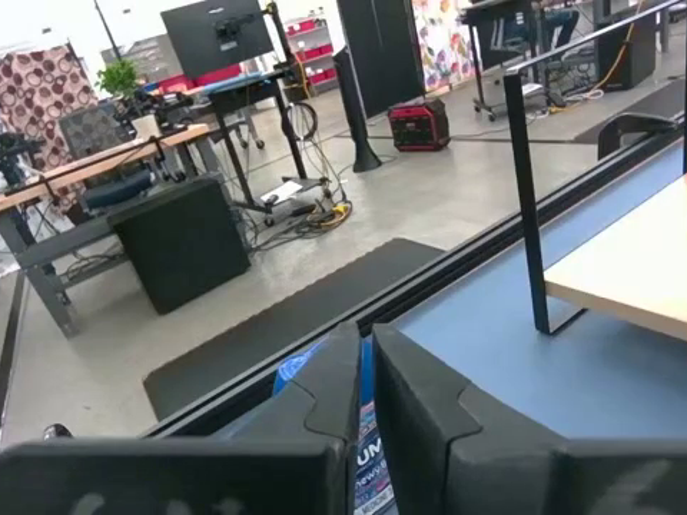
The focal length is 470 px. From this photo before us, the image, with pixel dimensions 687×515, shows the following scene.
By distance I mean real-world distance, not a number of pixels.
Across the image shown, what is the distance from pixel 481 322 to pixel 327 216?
2.623 metres

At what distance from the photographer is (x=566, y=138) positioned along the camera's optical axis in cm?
266.7

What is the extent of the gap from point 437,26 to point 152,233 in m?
3.334

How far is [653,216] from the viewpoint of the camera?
1.228 ft

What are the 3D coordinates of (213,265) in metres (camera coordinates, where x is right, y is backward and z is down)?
(-0.741, -2.608, 0.045)

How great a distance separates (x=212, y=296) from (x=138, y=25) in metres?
2.404

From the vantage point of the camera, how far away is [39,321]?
120.59 inches

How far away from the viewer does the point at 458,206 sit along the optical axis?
2526 millimetres

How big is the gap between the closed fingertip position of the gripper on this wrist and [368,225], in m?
2.568

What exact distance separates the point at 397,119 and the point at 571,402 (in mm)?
3675

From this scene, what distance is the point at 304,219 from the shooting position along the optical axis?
3.100 meters

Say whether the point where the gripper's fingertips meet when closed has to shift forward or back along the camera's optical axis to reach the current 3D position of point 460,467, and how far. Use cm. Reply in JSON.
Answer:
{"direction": "back", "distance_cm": 5.5}

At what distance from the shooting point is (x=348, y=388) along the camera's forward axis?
71mm

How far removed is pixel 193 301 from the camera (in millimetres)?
2570

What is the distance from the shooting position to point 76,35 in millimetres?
3525

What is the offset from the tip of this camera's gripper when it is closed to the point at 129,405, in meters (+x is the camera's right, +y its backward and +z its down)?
(-0.918, -1.807, 0.611)

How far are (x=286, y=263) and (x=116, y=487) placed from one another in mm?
2566

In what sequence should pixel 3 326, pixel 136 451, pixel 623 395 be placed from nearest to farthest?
pixel 136 451 → pixel 623 395 → pixel 3 326

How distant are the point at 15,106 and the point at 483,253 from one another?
11.588 feet

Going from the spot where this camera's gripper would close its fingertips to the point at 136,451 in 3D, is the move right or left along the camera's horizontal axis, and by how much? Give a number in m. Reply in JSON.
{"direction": "left", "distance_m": 0.020}

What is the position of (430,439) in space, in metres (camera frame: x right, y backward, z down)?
(0.012, -0.064, 0.025)

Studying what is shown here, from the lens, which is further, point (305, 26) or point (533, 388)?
point (305, 26)

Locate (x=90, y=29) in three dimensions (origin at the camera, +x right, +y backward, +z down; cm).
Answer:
(-199.1, -354.2, -179.7)

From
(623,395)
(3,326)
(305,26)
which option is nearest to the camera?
(623,395)

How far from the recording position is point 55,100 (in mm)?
3037

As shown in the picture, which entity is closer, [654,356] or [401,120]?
[654,356]

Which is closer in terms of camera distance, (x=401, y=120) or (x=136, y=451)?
(x=136, y=451)
